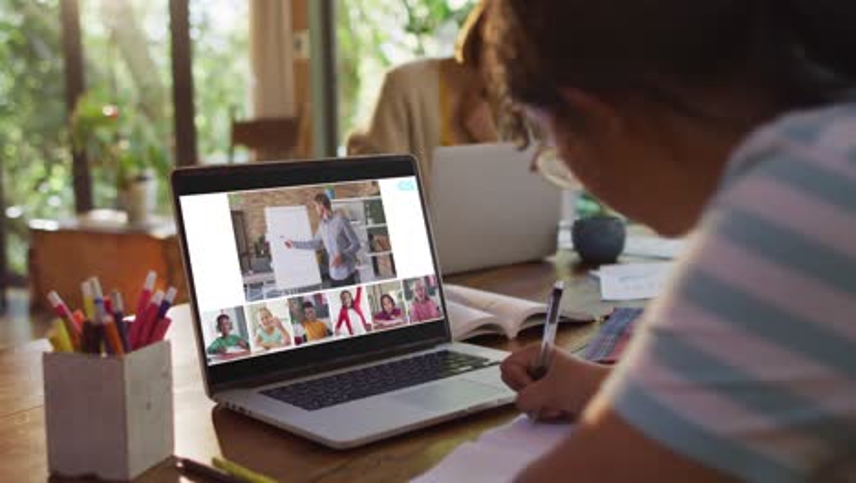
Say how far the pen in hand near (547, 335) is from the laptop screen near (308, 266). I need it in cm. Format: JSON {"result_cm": 28.6}
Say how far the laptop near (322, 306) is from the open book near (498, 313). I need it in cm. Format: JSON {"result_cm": 30.4}
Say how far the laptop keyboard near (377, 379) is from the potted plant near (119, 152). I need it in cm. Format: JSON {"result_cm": 336.4}
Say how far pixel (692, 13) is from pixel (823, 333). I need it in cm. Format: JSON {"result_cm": 25.3}
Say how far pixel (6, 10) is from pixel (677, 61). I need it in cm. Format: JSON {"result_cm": 444.7}
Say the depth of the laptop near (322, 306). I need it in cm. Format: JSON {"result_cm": 164.5}
